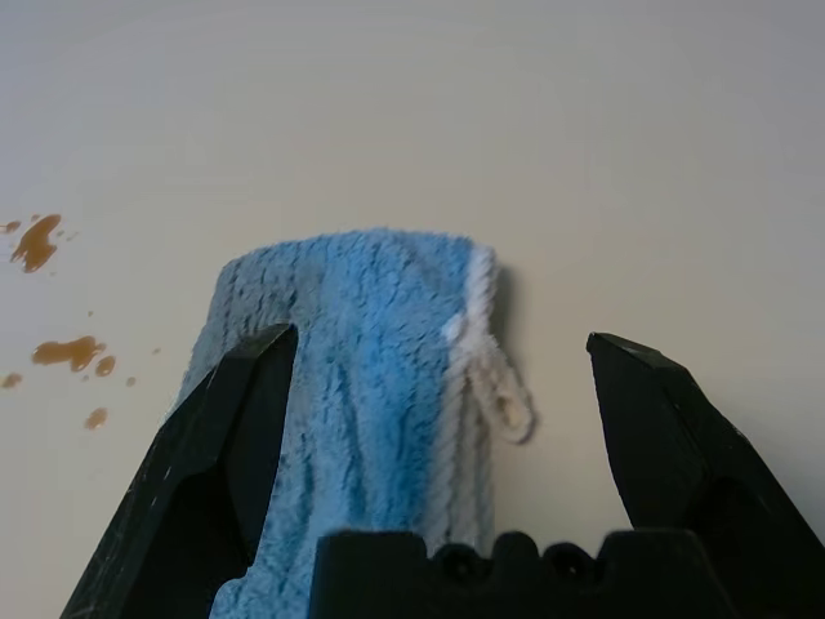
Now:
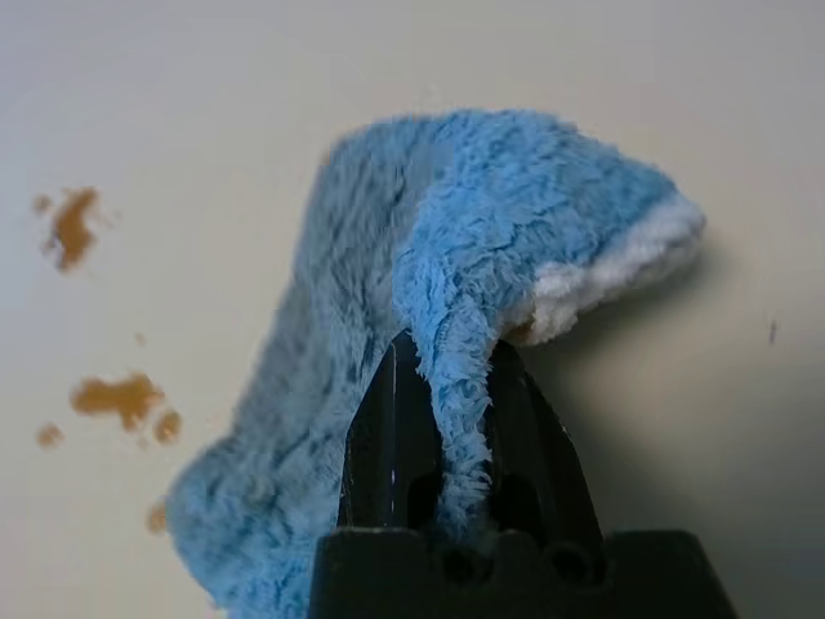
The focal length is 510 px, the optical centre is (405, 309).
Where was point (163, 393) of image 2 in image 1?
[104, 347]
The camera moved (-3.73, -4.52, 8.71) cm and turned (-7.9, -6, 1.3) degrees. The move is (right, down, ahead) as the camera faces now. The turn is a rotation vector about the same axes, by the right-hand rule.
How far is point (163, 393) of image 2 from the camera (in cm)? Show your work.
In image 1: (104, 347)
Lens distortion: small
Without the rotation = (104, 347) rotated by (7.9, 6, -1.3) degrees = (173, 282)
Parallax in y = 282 - 393 = -111 px
Pixels from centre = 282 - 309 = -27 px
Depth = (focal length * move down - pixels from centre * move ahead) / parallax = (510 * (-4.52) - (-27) * 8.71) / (-111) = (-2305.2 - (-235.17)) / (-111) = -2070.03 / (-111) = 18.6 cm
